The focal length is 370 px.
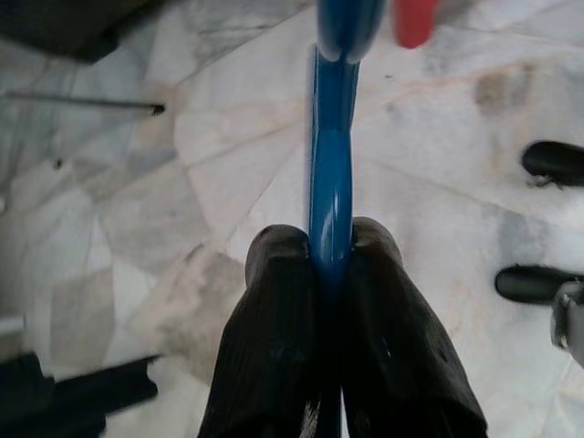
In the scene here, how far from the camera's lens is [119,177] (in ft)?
3.35

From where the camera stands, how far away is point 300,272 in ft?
0.23

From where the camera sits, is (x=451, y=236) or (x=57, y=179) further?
(x=57, y=179)

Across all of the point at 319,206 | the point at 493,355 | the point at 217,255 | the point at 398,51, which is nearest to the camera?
the point at 319,206

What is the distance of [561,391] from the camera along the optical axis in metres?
0.63

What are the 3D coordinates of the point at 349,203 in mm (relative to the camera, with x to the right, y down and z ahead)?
(12, -3, 81)

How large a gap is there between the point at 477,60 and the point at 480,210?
0.29 meters

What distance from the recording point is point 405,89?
752 millimetres

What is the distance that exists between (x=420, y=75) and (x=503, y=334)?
51.3 centimetres

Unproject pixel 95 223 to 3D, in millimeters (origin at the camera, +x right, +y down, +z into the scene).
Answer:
(-563, 11, 1042)

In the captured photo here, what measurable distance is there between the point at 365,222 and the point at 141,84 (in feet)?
3.54

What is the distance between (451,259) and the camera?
0.70 m

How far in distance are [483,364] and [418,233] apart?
26.0cm

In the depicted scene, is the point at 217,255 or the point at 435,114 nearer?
the point at 435,114

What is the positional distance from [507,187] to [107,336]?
1.02 m

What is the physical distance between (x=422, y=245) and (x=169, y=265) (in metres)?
0.61

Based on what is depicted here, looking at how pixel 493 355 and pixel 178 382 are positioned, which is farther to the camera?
pixel 178 382

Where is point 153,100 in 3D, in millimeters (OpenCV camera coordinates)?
(-379, -315, 990)

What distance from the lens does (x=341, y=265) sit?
0.251 feet

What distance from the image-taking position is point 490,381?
0.66 metres

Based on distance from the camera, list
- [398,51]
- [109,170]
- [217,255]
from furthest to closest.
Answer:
1. [109,170]
2. [217,255]
3. [398,51]

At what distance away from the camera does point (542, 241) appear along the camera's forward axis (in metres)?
0.65

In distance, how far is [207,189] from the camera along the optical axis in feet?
3.00
